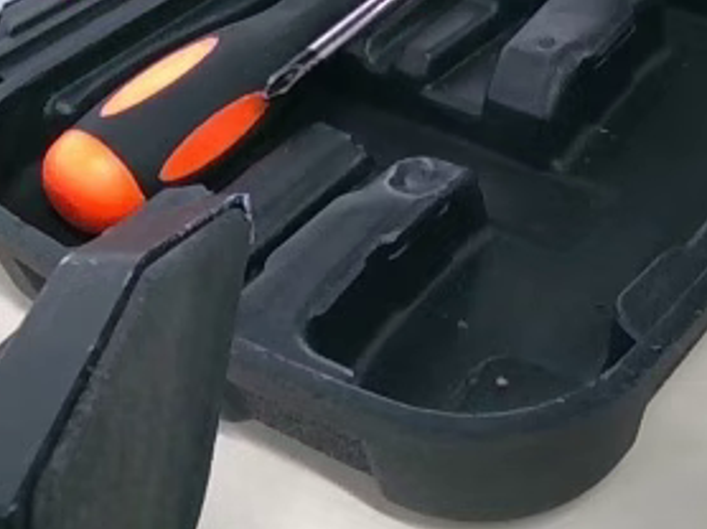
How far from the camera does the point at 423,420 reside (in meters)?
0.14

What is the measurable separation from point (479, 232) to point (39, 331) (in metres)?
0.12

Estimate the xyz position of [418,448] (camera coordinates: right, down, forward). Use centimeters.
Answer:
(0.9, 2.4, 13.5)

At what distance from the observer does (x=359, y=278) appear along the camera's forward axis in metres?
0.16

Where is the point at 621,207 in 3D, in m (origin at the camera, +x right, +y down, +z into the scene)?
(0.052, -0.011, 0.189)

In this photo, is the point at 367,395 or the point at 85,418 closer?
the point at 85,418

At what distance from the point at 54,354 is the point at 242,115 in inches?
5.29

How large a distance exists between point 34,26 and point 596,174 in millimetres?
119

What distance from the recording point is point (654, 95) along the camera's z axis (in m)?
0.21

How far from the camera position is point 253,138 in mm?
209

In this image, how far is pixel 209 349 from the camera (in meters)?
0.10

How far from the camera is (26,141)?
0.670 ft

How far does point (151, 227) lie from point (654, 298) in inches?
3.28

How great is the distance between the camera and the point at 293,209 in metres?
0.19

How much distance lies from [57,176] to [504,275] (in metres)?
0.08

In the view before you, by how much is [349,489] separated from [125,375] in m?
0.09

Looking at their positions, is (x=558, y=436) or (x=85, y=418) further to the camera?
(x=558, y=436)

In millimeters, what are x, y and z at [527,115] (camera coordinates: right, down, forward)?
(35, -30, 196)

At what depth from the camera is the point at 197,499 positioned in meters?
0.09

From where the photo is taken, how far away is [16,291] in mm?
202
